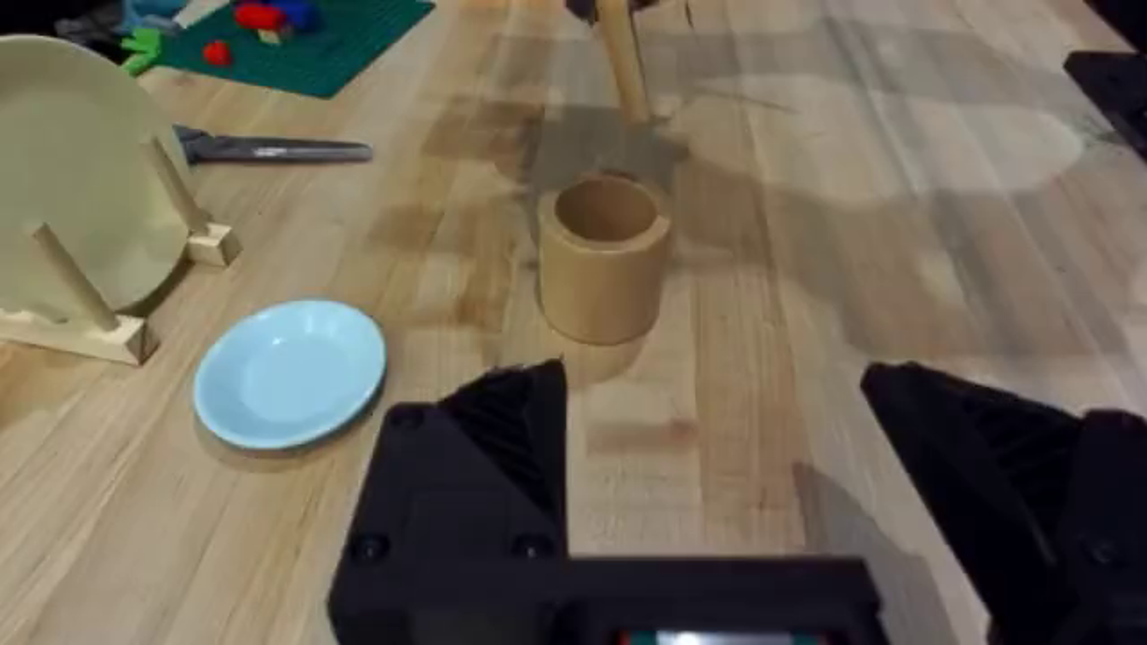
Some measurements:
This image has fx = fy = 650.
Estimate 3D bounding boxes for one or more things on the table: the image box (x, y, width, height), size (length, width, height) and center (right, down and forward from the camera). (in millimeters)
wooden cup: [539, 174, 133, 172], [56, 55, 56], [11, -27, 299] mm

